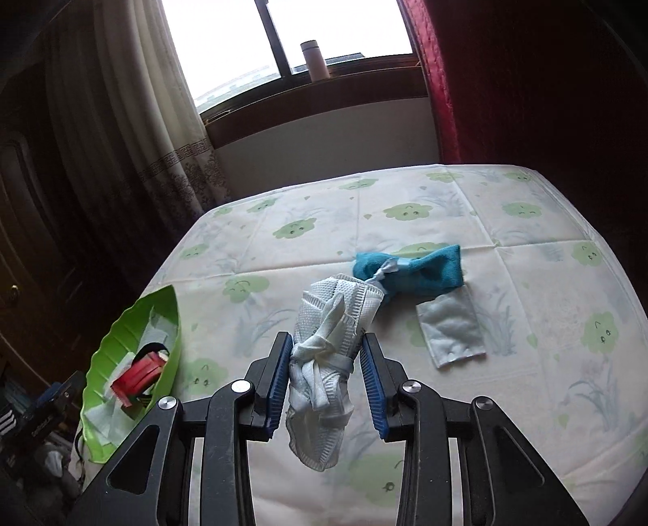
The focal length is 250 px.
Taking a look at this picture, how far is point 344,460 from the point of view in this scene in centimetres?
14.2

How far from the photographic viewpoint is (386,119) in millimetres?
681

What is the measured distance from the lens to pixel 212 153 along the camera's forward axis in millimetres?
796

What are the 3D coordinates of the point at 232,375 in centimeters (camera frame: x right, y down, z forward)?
(-8.9, 9.7, 21.6)

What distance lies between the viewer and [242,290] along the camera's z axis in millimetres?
301

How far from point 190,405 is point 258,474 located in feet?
0.435

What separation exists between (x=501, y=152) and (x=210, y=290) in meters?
0.673

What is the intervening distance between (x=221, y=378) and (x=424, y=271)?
214 millimetres

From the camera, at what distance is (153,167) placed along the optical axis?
2.265 ft

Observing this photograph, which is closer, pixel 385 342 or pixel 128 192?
pixel 385 342

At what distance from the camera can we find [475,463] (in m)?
0.046

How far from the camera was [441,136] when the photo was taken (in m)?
0.552

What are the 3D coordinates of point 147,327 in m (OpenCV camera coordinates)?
(-0.242, 0.072, 0.272)

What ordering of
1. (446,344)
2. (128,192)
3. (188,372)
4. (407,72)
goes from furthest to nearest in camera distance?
(128,192), (407,72), (188,372), (446,344)

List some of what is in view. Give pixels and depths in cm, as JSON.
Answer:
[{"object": "white bottle", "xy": [315, 61], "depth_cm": 58.3}, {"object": "teal cloth", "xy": [409, 269], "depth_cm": 20.8}, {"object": "table", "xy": [405, 211], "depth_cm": 33.7}, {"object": "tray", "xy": [118, 344], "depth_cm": 25.2}, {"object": "small white pouch", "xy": [452, 326], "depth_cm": 18.0}]

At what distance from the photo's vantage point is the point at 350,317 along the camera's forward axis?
0.112 m

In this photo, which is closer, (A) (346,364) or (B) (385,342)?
(A) (346,364)

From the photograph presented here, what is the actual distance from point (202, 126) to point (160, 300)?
2.525 ft
